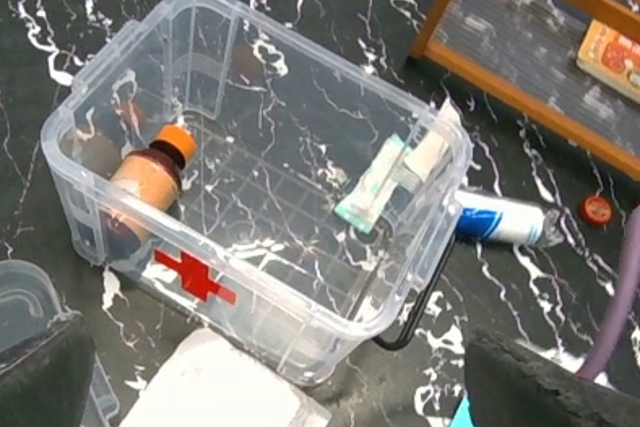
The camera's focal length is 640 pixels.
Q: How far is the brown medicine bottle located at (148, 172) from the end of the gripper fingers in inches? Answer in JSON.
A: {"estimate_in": 12.0}
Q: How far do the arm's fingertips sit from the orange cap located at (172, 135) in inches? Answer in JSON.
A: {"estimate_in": 13.2}
